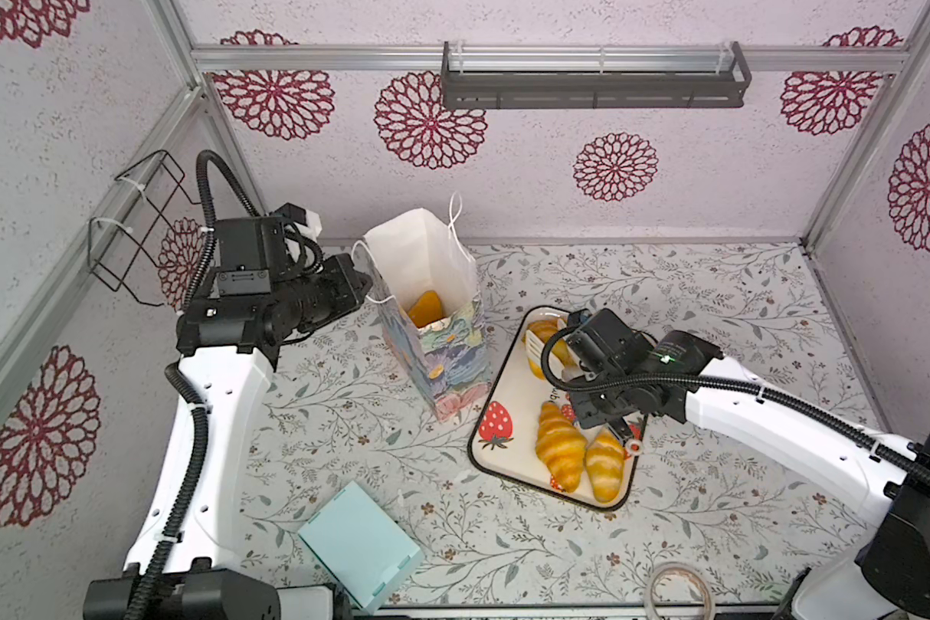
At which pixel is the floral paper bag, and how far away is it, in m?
(420, 267), 1.017 m
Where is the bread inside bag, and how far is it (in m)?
(429, 306), 1.042 m
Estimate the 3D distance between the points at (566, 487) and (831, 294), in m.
0.747
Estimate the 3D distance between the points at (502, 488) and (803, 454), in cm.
52.2
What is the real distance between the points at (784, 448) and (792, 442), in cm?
1.3
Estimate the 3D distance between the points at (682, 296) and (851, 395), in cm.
34.3
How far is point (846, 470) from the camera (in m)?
0.458
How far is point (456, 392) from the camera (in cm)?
93.1
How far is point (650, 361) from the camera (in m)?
0.570
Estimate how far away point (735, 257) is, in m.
1.223
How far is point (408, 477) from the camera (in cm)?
91.3
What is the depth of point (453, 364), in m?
0.875
